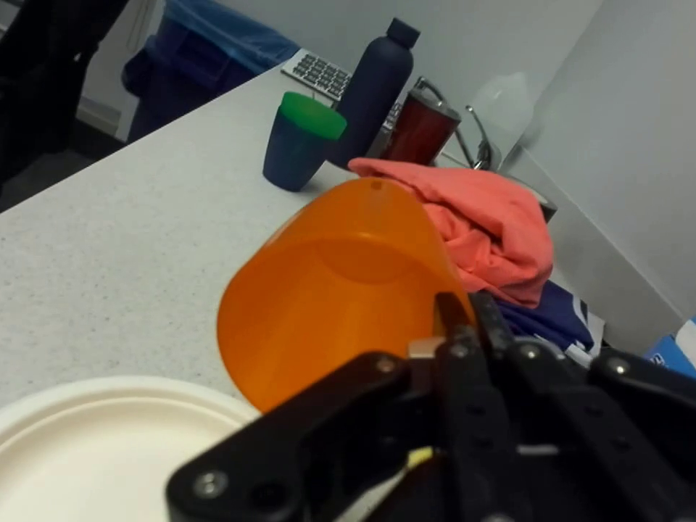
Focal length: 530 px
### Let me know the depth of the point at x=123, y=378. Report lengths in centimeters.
26.1

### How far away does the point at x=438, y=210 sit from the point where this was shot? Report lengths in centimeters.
65.6

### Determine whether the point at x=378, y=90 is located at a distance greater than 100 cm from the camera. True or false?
false

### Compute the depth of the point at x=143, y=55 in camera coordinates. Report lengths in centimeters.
146.0

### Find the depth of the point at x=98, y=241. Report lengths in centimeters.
37.2

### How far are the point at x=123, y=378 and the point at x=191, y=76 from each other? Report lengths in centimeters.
136.1

